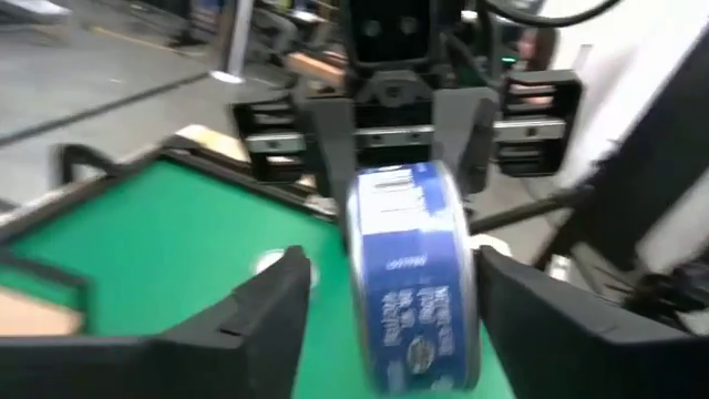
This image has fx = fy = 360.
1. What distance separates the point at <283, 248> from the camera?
About 57 centimeters
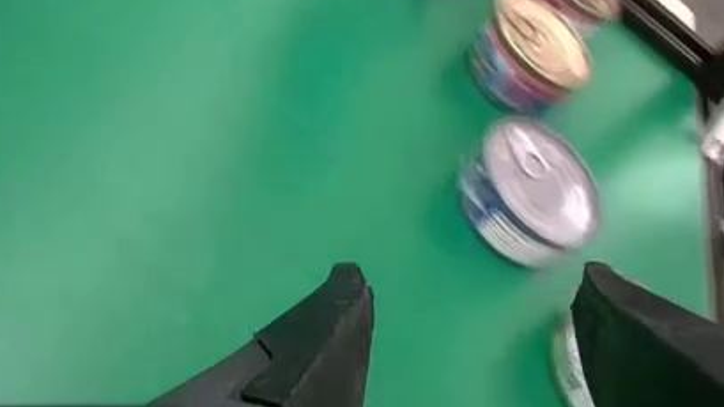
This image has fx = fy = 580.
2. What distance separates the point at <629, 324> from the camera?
About 8 centimeters
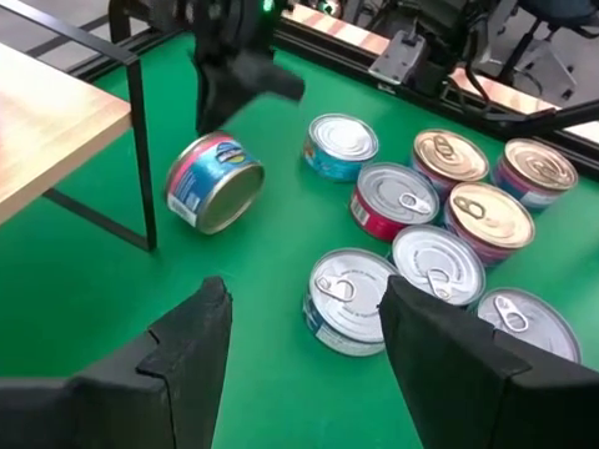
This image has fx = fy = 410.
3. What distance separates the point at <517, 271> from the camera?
About 44 centimeters
